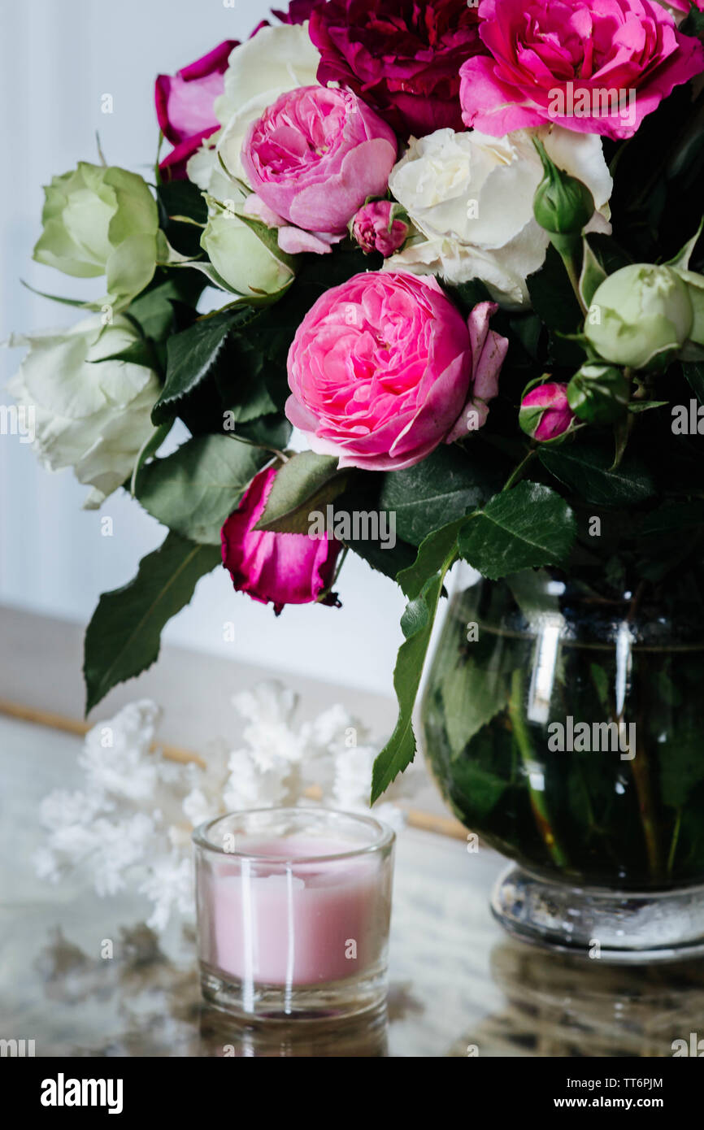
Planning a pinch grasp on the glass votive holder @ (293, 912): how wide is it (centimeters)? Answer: 6.7
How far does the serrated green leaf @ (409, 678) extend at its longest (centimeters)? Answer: 8.0
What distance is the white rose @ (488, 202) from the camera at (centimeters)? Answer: 53.7
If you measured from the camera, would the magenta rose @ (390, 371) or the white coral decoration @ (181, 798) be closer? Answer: magenta rose
